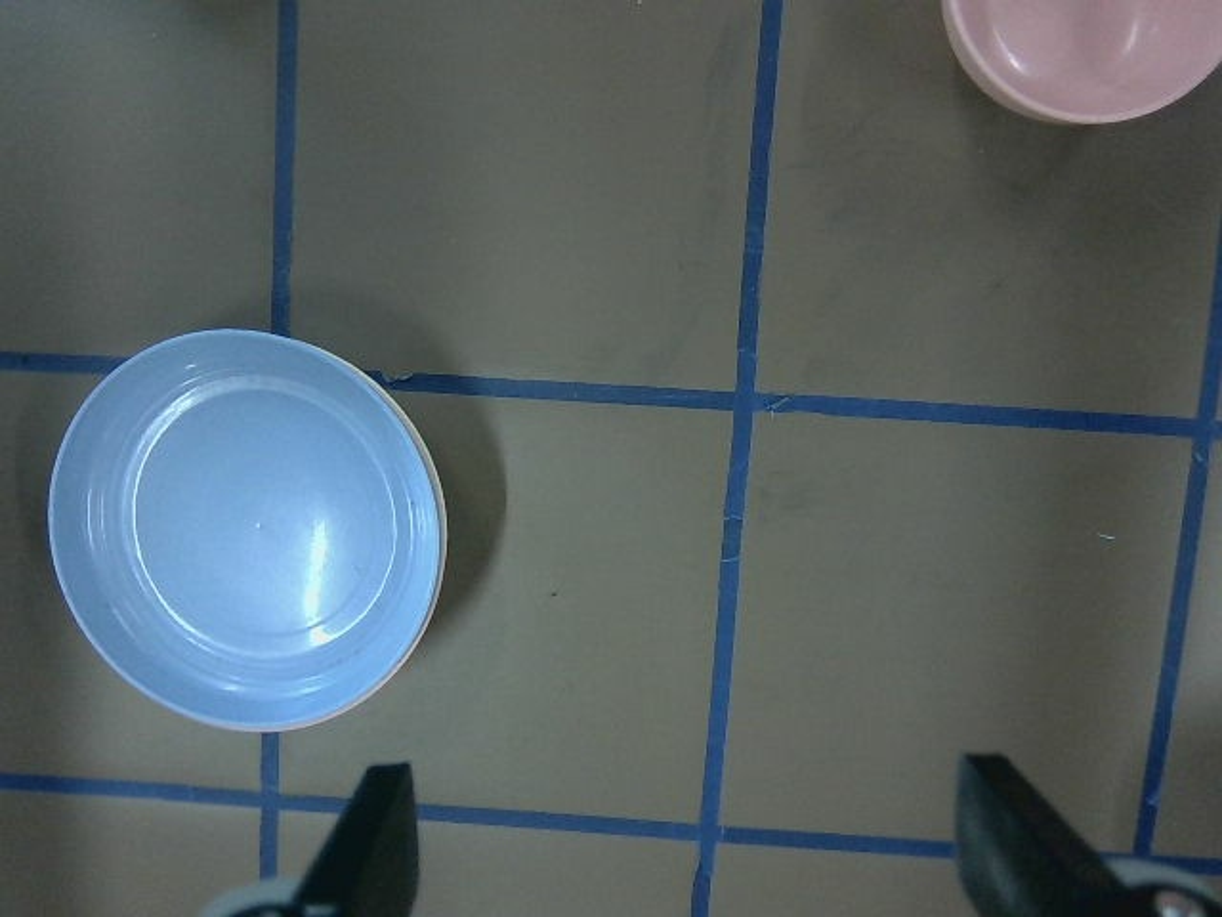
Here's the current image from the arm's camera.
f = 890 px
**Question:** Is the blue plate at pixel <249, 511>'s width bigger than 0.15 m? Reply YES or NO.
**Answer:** YES

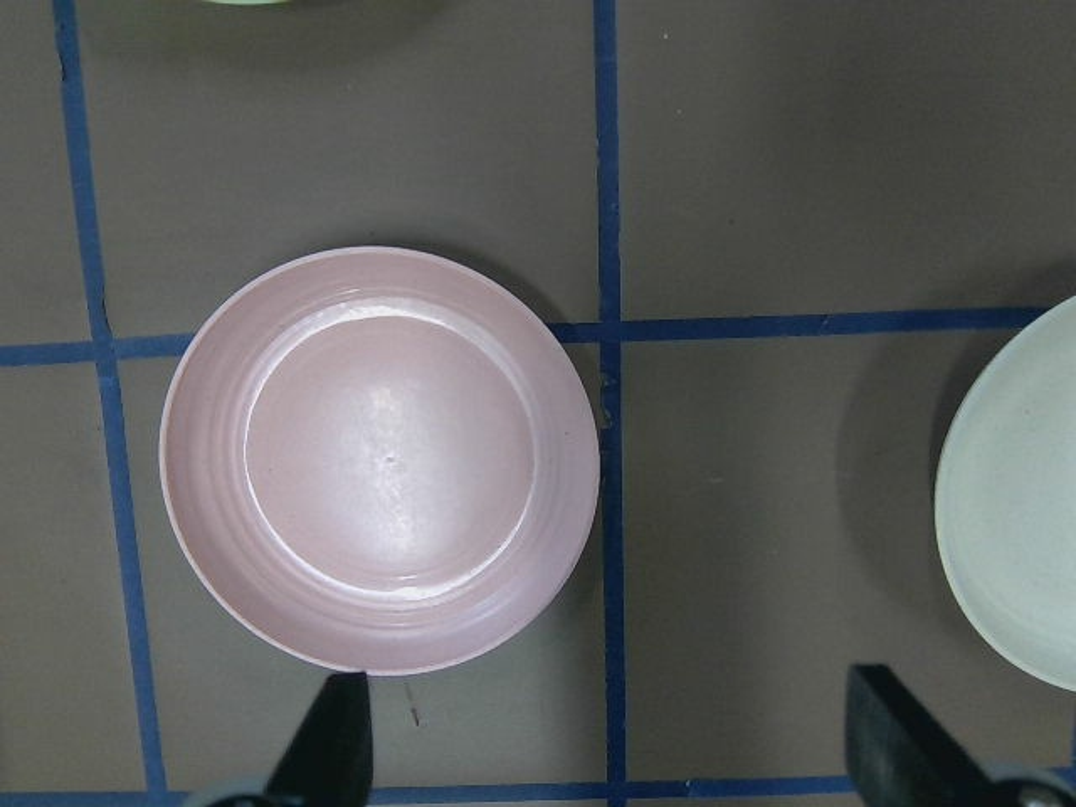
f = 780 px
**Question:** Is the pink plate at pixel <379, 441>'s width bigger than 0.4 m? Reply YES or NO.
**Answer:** NO

